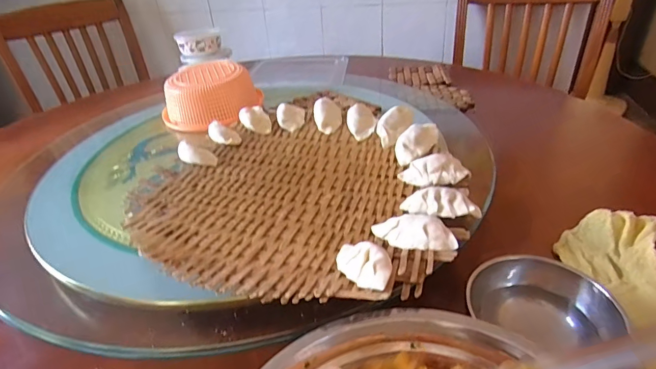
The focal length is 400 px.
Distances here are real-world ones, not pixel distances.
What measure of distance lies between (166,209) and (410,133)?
0.304 meters

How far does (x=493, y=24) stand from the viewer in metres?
1.204

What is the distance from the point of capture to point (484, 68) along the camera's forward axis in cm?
126.9

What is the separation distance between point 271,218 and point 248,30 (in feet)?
3.950

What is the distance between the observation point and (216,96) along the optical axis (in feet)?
2.074

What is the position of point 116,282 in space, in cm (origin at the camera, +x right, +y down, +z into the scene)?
(-20.2, 9.3, 37.8)

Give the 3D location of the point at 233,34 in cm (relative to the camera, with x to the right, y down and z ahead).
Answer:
(-35.1, -55.2, 146.5)

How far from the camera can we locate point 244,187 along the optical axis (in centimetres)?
47.9

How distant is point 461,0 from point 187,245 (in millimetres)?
1164

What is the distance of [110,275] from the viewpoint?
387mm

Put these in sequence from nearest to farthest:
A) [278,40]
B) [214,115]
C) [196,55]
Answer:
[214,115] → [196,55] → [278,40]

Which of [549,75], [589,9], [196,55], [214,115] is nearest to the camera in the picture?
[214,115]

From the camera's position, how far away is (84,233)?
440 mm

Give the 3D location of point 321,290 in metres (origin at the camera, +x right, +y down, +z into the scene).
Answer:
(-0.005, 0.078, 0.293)

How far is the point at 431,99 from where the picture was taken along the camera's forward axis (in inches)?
30.36

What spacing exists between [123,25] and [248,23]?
1.467ft

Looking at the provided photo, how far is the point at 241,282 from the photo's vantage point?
0.316 m

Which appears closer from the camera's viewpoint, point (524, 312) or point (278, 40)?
point (524, 312)

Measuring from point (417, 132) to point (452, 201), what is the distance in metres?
0.127

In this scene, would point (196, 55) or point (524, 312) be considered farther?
point (196, 55)

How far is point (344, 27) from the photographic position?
4.493ft

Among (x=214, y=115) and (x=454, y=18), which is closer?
(x=214, y=115)

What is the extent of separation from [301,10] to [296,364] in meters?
1.308
